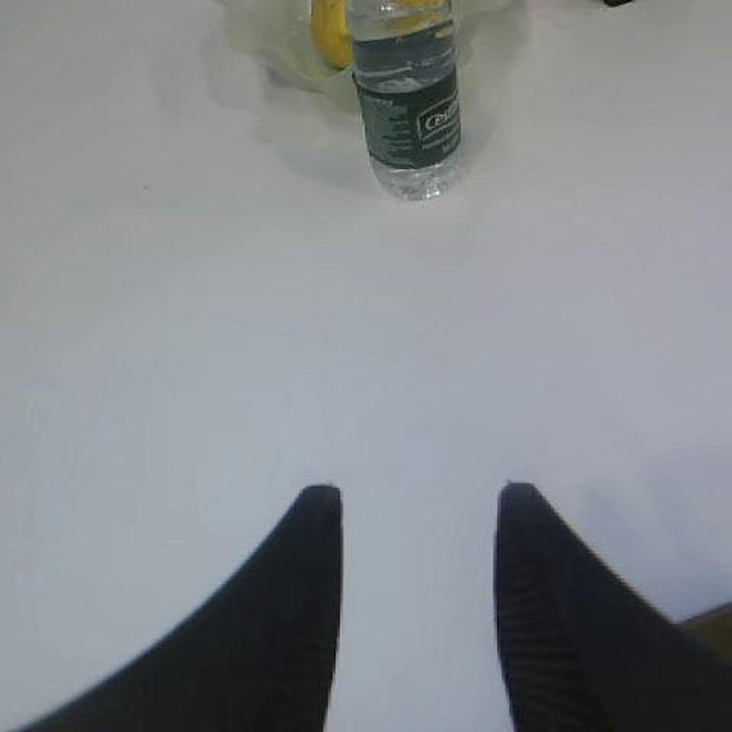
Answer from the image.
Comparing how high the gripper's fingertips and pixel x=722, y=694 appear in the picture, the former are higher.
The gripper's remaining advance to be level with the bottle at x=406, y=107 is 0.336 m.
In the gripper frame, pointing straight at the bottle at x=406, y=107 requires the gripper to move up.
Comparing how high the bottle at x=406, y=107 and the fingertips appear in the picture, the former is higher.
